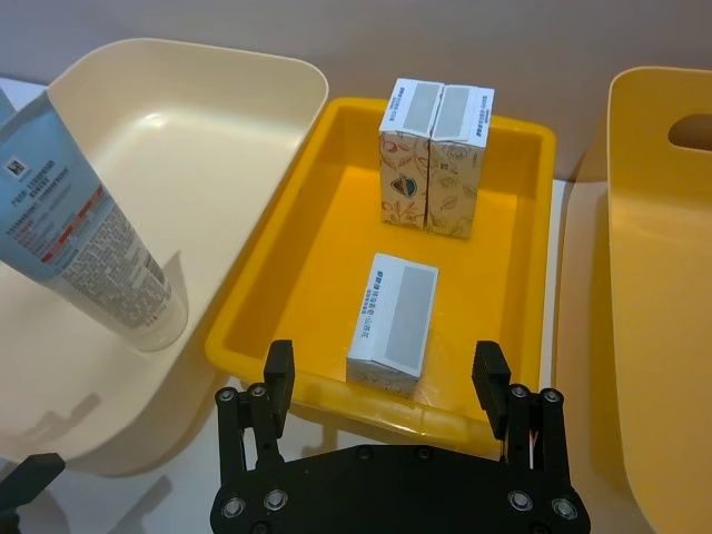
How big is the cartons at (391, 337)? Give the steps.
Physical size ~ 6.5 cm
Endpoints: (378, 387), (412, 262)
Size in the image = sqrt((412 - 378)**2 + (387 - 262)**2) = 130 px
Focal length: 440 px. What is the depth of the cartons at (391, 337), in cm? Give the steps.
Distance = focal length * physical size / size in the image = 440 * 6.5 / 130 = 22.0 cm
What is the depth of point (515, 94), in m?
0.346
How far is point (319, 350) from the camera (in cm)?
31.4
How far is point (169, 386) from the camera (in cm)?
23.5
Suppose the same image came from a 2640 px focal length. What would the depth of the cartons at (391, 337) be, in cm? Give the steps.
Distance = focal length * physical size / size in the image = 2640 * 6.5 / 130 = 132.0 cm
